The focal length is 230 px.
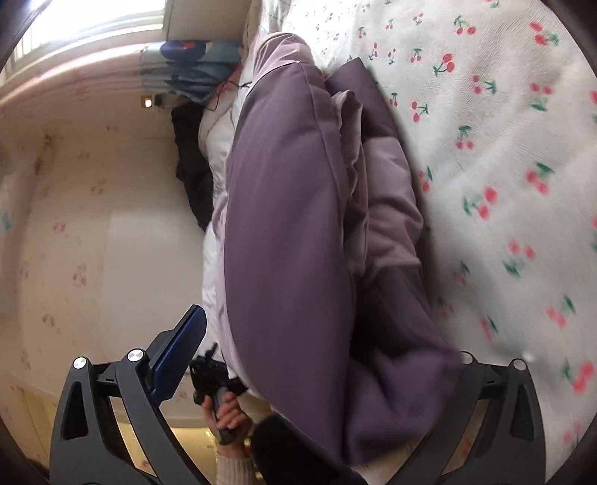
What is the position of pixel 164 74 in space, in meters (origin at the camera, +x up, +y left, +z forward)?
(0.768, 0.606, 0.702)

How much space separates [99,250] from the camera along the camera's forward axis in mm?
855

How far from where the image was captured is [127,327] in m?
0.795

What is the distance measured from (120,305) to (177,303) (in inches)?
11.79

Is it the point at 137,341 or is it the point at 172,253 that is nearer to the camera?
the point at 137,341

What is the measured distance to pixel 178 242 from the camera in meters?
1.041

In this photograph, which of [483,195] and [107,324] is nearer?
[483,195]

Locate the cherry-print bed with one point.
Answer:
(504, 149)

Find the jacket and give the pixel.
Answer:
(291, 224)

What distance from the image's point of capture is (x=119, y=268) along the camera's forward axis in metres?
0.877

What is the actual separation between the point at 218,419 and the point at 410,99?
52.7 centimetres

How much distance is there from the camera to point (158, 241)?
1005 millimetres

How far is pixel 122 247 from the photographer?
3.007 ft

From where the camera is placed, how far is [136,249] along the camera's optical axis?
0.943 meters

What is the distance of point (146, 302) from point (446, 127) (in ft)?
3.807

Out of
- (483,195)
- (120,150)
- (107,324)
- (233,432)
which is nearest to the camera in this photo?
(483,195)

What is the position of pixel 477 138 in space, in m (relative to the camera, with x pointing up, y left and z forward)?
(0.044, -0.075, 0.067)

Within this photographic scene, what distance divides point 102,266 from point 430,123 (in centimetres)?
129.1

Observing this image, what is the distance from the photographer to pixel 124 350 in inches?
29.33
